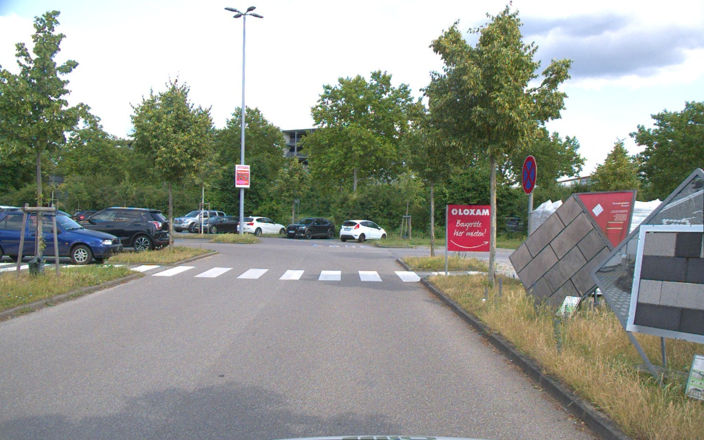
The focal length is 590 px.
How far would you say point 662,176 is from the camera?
45.5 meters

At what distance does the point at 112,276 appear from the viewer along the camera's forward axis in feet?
40.6

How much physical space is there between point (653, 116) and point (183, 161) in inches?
1517

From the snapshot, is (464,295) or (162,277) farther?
(162,277)

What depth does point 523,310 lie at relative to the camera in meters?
7.53

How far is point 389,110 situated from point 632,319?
57.4 metres

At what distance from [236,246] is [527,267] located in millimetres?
20073

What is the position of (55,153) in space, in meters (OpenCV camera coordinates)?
(-6.04, -1.21, 11.82)

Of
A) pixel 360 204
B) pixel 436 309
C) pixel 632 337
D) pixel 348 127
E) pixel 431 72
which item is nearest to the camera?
pixel 632 337

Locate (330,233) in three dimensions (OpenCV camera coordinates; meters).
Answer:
(-2.02, 1.22, 44.58)

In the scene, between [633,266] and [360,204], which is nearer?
[633,266]

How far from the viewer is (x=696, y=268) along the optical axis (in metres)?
4.83

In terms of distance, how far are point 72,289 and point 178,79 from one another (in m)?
10.9

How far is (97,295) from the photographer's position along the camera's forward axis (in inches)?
420

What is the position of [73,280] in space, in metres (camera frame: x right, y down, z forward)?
(-5.32, 1.14, 11.06)

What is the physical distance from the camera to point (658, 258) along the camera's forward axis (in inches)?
201

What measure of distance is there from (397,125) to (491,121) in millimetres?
47251

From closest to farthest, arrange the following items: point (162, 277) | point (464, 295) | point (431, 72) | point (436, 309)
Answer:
1. point (436, 309)
2. point (464, 295)
3. point (431, 72)
4. point (162, 277)

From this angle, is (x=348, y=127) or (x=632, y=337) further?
(x=348, y=127)

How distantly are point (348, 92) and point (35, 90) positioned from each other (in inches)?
1899

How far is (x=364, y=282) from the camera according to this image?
13608mm

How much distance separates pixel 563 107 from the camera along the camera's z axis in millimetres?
11717

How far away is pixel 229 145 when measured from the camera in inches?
2573
